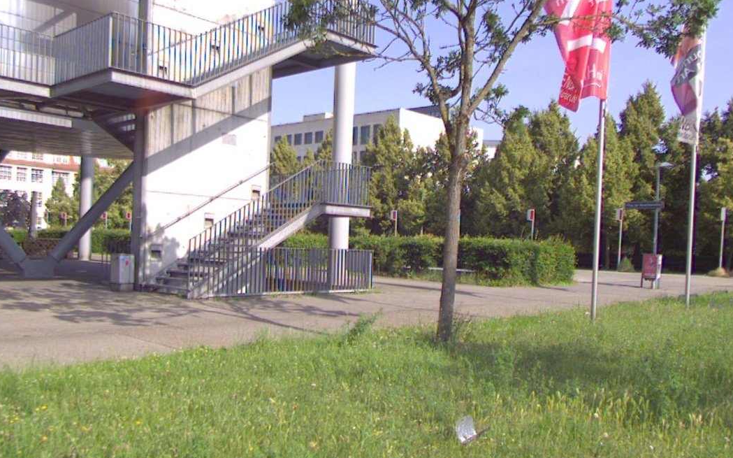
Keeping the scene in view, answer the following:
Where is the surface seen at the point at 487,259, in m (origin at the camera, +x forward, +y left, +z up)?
(23.94, -4.02, -0.99)

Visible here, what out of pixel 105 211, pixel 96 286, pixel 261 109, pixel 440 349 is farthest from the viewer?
pixel 105 211

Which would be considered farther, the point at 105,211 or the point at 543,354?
the point at 105,211

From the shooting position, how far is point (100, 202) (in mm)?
19426

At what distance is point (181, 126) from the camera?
638 inches

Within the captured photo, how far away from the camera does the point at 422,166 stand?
216 feet

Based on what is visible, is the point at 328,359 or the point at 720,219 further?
the point at 720,219

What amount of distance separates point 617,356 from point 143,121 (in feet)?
36.8

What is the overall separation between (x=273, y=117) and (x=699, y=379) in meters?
13.1

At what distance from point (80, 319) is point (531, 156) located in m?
47.6

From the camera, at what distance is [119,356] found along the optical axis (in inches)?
307

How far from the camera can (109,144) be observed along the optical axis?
2043cm

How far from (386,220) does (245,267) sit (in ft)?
165

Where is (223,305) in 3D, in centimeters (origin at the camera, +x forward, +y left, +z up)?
(1380, 290, -148)

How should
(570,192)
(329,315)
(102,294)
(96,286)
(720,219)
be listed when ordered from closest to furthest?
(329,315), (102,294), (96,286), (720,219), (570,192)

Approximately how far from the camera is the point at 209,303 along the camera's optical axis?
1405cm

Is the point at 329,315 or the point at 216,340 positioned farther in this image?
the point at 329,315

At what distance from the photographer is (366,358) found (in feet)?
23.0

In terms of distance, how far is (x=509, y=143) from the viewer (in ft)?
177

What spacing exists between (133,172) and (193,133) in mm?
1774

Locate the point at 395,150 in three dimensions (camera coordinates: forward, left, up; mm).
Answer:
(67849, -2639, 7236)

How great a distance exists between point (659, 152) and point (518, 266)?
1403 inches

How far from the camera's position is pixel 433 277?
25465 millimetres
